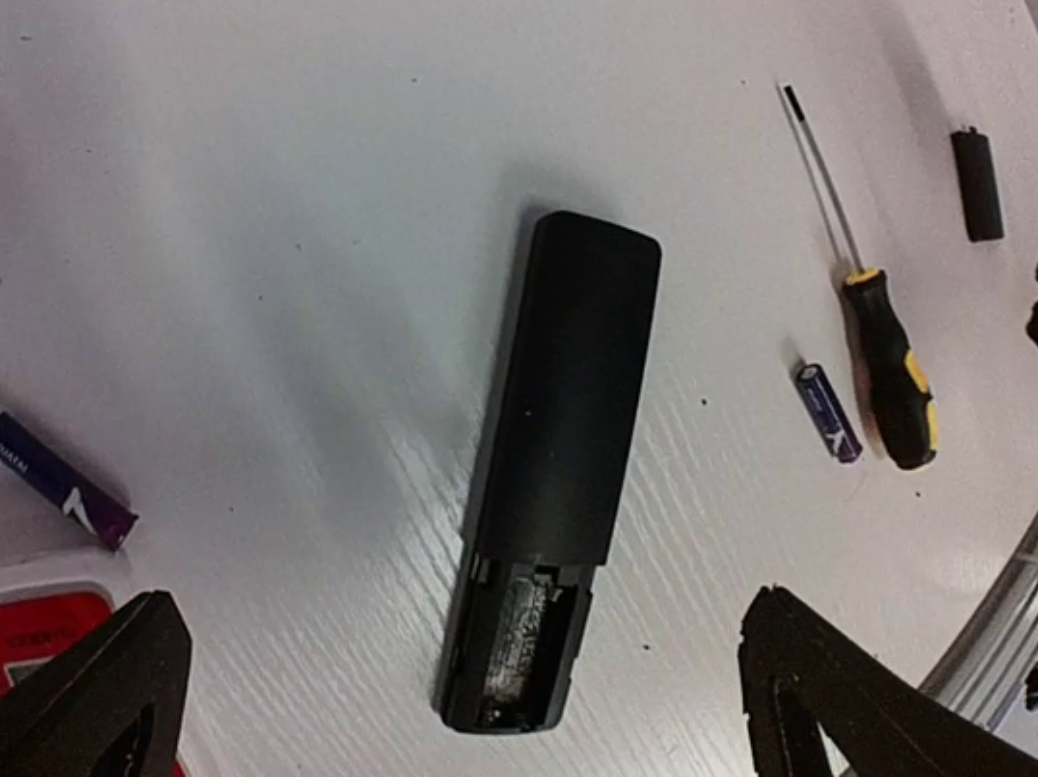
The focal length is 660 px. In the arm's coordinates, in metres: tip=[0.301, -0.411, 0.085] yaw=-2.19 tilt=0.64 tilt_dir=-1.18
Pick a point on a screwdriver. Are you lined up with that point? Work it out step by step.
Screwdriver: at (901, 405)
Where the gripper would land, going straight down: (356, 530)
Gap right in the image ≈ 0.198 m
Gap up in the image ≈ 0.025 m
Image right, in the arm's axes = (cos(yaw), sin(yaw)) = (cos(-2.19), sin(-2.19)) = (-0.580, -0.814)
Image up, in the arm's axes = (-sin(yaw), cos(yaw)) = (0.814, -0.580)
Move = gap right * image right + gap up * image up = 0.198 * (-0.580, -0.814) + 0.025 * (0.814, -0.580) = (-0.094, -0.176) m
New position = tip + move = (0.301, -0.411) + (-0.094, -0.176) = (0.207, -0.587) m
Length of the move = sqrt((-0.094)^2 + (-0.176)^2) = 0.200 m
Lined up (within 0.02 m)? 0.200 >= 0.02, so no
